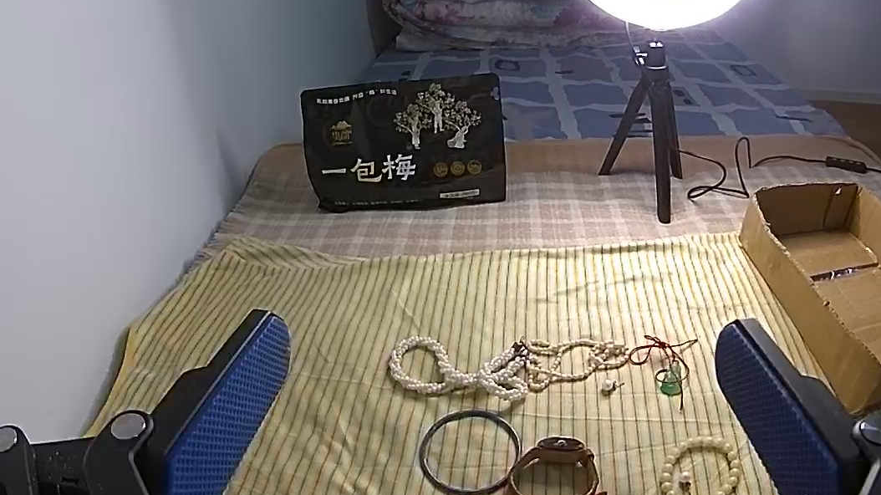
Operator: Measure the brown-strapped watch at (x=557, y=449) to the dark snack bag at (x=380, y=144), straight line. Tell me briefly.
Robot: Roughly 39.8 cm.
Operator: Tell me the width of the dark snack bag at (x=380, y=144) in the real world. Tell me briefly.
Robot: 14.7 cm or so.
Operator: checking depth order, the dark snack bag at (x=380, y=144) or the brown-strapped watch at (x=557, y=449) nearer the camera? Answer in a sentence.
Robot: I'd say the brown-strapped watch.
Operator: Give me the longest visible dimension of the dark snack bag at (x=380, y=144). Tell me briefly.
Robot: Maybe 23.6 cm.
